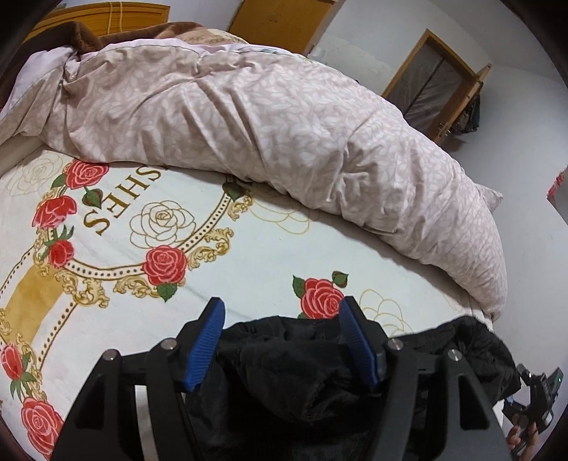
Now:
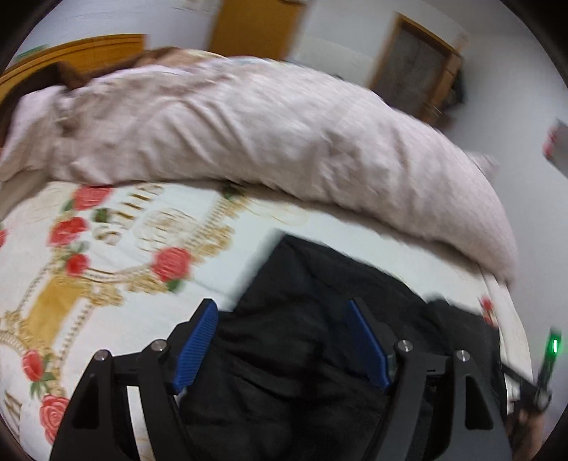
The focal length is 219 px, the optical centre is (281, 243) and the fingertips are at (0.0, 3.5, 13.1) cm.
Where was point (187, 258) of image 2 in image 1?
[180, 260]
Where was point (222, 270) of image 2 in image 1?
[217, 278]
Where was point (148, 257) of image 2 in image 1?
[138, 253]
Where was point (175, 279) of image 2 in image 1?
[165, 283]
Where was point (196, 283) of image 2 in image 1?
[188, 289]
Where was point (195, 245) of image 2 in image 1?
[190, 246]
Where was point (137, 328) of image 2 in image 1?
[121, 335]
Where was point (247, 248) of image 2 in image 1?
[246, 255]
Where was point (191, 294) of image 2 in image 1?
[182, 302]
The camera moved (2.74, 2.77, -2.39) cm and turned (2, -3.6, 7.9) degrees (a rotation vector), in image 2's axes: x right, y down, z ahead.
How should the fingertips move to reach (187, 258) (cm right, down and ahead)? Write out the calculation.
In image 1: (180, 260)
Lens distortion: small
Without the rotation = (180, 260) rotated by (-2, 3.6, -7.9) degrees = (200, 280)
Disparity in y = 280 − 258 = 22 px
Pixels from centre = 280 − 243 = 37 px
Depth = (focal length × move down − pixels from centre × move ahead) ÷ disparity = (219 × 2.77 − 37 × (-2.39)) ÷ 22 = (606.63 − (-88.43)) ÷ 22 = 695.06 ÷ 22 = 31.6 cm
Right of the camera ≈ -14.5 cm
Down from the camera ≈ 2.4 cm
Offset = (right, down, depth) − fingertips = (-14.5, 2.4, 31.6) − (0.0, 3.5, 13.1) = (-14.5, -1.1, 18.5) cm
Is that point where the fingertips would close? no
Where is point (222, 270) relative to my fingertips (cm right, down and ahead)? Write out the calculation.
In image 1: (217, 278)
Lens distortion: small
Without the rotation = (217, 278) rotated by (-2, 3.6, -7.9) degrees = (237, 293)
Disparity in y = 293 − 270 = 23 px
Pixels from centre = 293 − 243 = 50 px
Depth = (focal length × move down − pixels from centre × move ahead) ÷ disparity = (219 × 2.77 − 50 × (-2.39)) ÷ 23 = (606.63 − (-119.5)) ÷ 23 = 726.13 ÷ 23 = 31.6 cm
Right of the camera ≈ -8.8 cm
Down from the camera ≈ 4.1 cm
Offset = (right, down, depth) − fingertips = (-8.8, 4.1, 31.6) − (0.0, 3.5, 13.1) = (-8.8, 0.6, 18.5) cm
Is that point where the fingertips would close? no
